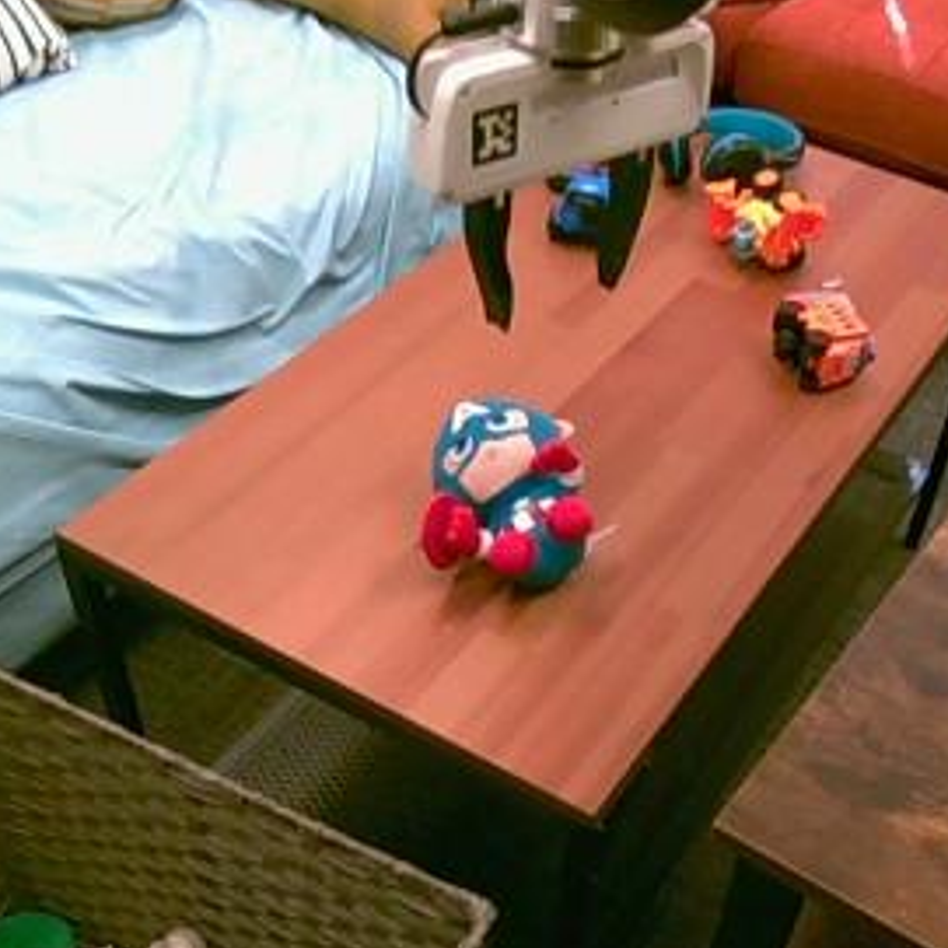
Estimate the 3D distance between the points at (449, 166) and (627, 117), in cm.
12.5
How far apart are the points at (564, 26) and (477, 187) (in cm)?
9.5
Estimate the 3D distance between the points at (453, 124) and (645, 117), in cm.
13.9
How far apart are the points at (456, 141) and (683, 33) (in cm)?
15.3
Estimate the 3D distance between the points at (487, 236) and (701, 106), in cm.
15.6
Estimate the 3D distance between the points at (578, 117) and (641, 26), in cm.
16.9
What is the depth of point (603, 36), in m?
0.723
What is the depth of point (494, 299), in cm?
83.9
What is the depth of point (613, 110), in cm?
78.9
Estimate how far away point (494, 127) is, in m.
0.742
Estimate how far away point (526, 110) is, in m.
0.752
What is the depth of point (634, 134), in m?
0.810
